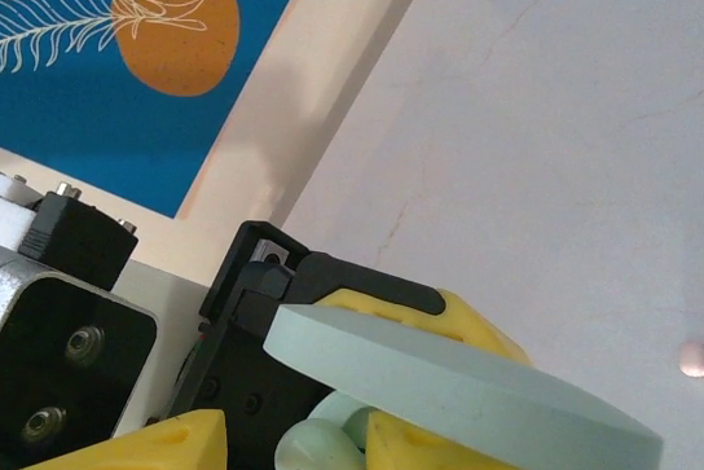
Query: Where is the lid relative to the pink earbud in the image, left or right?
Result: Left.
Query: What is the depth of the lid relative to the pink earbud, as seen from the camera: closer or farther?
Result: Closer.
